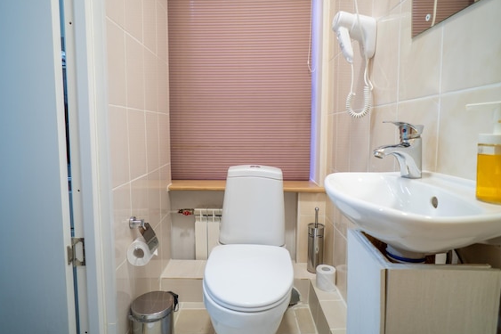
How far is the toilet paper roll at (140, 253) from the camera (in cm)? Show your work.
Endpoints: (144, 240), (129, 263)
Real size ≈ 12.3 cm
Apparent size = √((144 − 129)² + (263 − 240)²) = 27 px
Focal length ≈ 260 px
Depth = focal length × real size / apparent size = 260 × 12.3 / 27 = 118.4 cm
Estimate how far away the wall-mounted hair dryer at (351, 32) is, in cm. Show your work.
Endpoints: (350, 12), (350, 63)
Real size ≈ 20.4 cm
Apparent size = 63 − 12 = 51 px
Depth = focal length × real size / apparent size = 260 × 20.4 / 51 = 104.0 cm
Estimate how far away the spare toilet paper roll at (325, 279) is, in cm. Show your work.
Endpoints: (326, 264), (326, 291)
Real size ≈ 15.1 cm
Apparent size = 291 − 264 = 27 px
Depth = focal length × real size / apparent size = 260 × 15.1 / 27 = 145.4 cm
